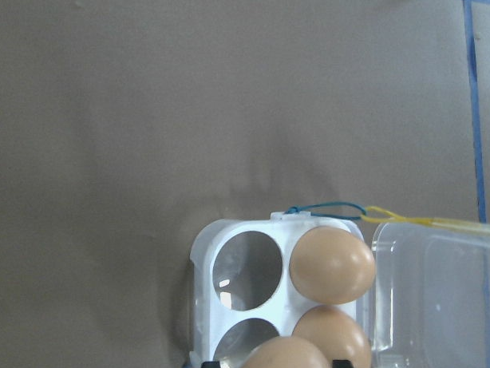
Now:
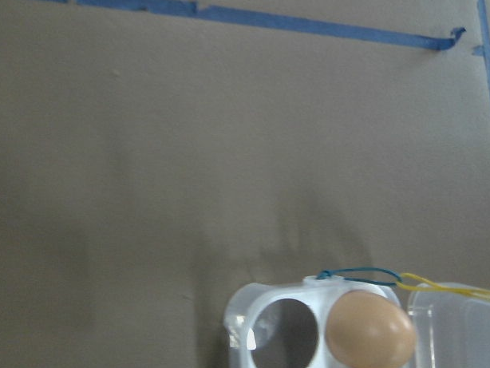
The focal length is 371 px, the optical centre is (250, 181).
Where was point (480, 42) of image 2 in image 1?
out of view
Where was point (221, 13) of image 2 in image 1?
out of view
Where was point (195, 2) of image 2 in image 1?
out of view
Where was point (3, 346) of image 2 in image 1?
out of view
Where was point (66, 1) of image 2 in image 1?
out of view
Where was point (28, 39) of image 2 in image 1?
out of view
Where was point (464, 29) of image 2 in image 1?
out of view
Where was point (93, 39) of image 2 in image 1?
out of view
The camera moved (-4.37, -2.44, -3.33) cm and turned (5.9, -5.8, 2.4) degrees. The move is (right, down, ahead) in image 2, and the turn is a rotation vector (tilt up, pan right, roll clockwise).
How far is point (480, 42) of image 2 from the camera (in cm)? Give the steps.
Match in image 1: out of view, so can't triangulate
Depth ~ 34.4 cm
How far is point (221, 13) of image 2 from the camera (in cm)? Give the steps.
Match in image 1: out of view, so can't triangulate
Depth ~ 26.4 cm
